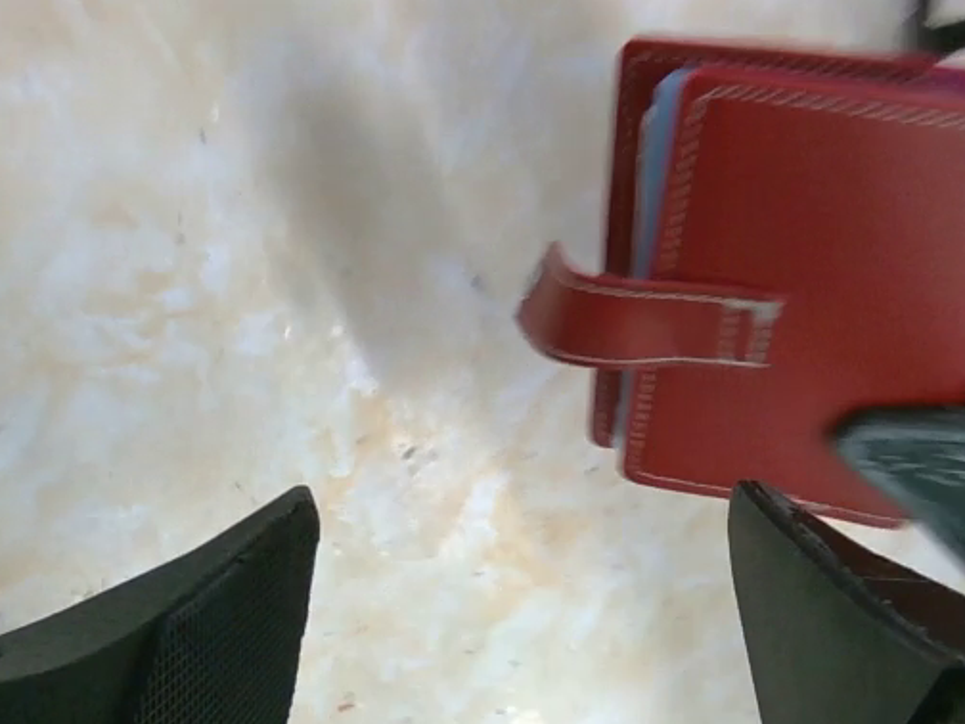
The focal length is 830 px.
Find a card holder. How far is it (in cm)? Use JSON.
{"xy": [828, 179], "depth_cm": 15.2}
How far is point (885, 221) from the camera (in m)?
0.15
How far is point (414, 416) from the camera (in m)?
0.27
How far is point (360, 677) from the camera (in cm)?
27.1
